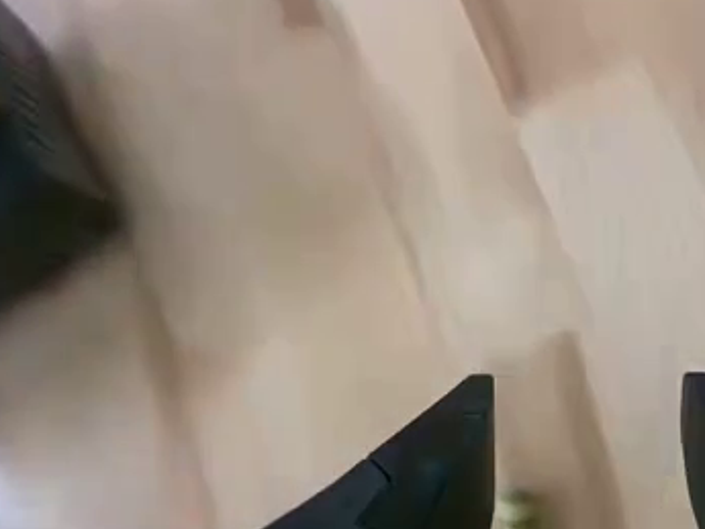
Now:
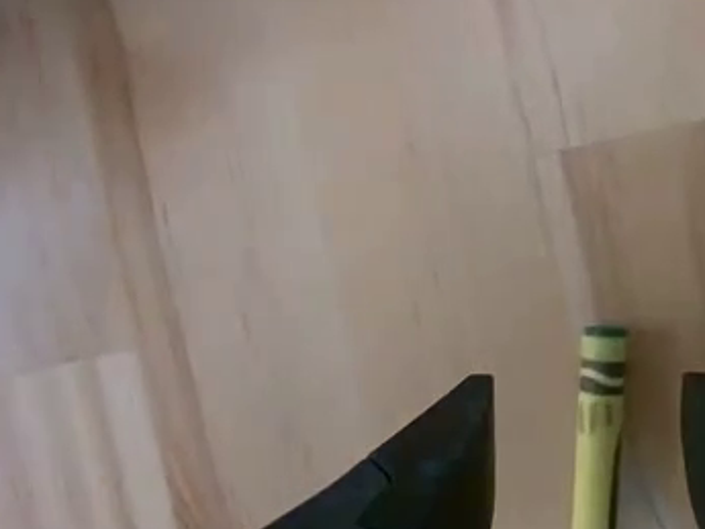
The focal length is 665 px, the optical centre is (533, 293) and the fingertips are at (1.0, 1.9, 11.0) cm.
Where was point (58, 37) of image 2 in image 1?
[133, 346]
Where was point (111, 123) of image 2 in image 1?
[166, 401]
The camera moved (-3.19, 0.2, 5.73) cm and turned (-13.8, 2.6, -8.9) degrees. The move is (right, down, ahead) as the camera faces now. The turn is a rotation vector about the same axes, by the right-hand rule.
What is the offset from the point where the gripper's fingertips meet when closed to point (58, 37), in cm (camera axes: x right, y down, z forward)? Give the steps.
Match in image 1: (133, 346)
Lens distortion: small
Without the rotation = (133, 346) rotated by (13.8, -2.6, 8.9) degrees = (91, 116)
Disparity in y = 116 - 37 = 79 px
Pixels from centre = 116 - 293 = -177 px
Depth = (focal length · move down - pixels from centre · move ahead) / disparity = (665 · 0.2 - (-177) · 5.73) / 79 = (133 - (-1014.21)) / 79 = 1147.21 / 79 = 14.5 cm
Right of the camera = (x - centre x) · depth / focal length = (58 - 533) · 14.5 / 665 = -10.4 cm
Down from the camera = (y - centre y) · depth / focal length = (37 - 293) · 14.5 / 665 = -5.6 cm
Offset = (right, down, depth) - fingertips = (-10.4, -5.6, 14.5) - (1.0, 1.9, 11.0) = (-11.4, -7.5, 3.5) cm
If I closed now, would that point be between the fingertips? no
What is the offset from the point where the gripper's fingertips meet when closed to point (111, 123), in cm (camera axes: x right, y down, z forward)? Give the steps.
Match in image 1: (166, 401)
Lens distortion: small
Without the rotation = (166, 401) rotated by (13.8, -2.6, 8.9) degrees = (125, 179)
Disparity in y = 179 - 123 = 56 px
Pixels from centre = 179 - 293 = -114 px
Depth = (focal length · move down - pixels from centre · move ahead) / disparity = (665 · 0.2 - (-114) · 5.73) / 56 = (133 - (-653.22)) / 56 = 786.22 / 56 = 14.0 cm
Right of the camera = (x - centre x) · depth / focal length = (111 - 533) · 14.0 / 665 = -8.9 cm
Down from the camera = (y - centre y) · depth / focal length = (123 - 293) · 14.0 / 665 = -3.6 cm
Offset = (right, down, depth) - fingertips = (-8.9, -3.6, 14.0) - (1.0, 1.9, 11.0) = (-9.9, -5.5, 3.0) cm
If I closed now, would that point be between the fingertips? no
